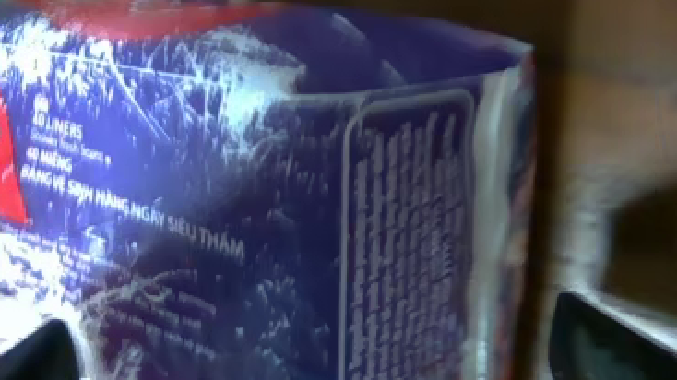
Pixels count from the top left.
Relative to the jaws and in their own frame, the purple crinkly plastic pack located at (233, 168) is 7mm to the left, 38mm up and 9mm back.
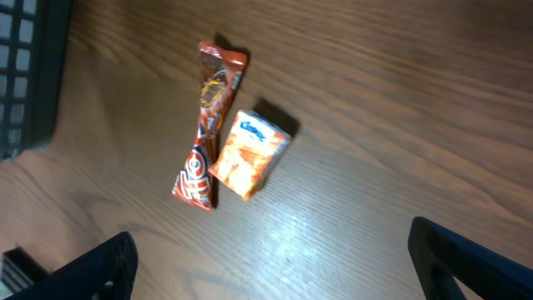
Relative to the jaws and in their own frame, the packet located at (225, 62) is 40mm to the left, 37mm up and 208mm forward.
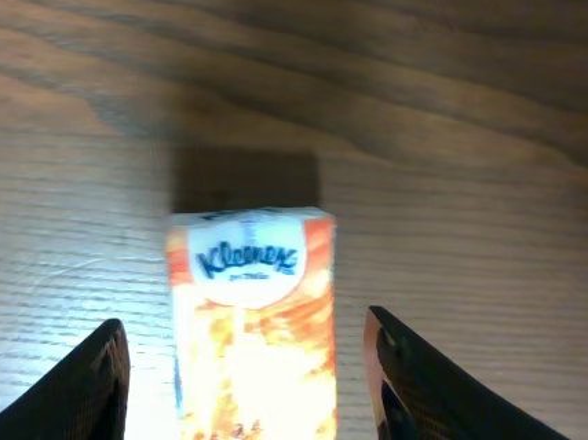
Relative to the jaws and in their own frame, the packet located at (248, 255) is 4mm to the right, 4mm up and 33mm forward.
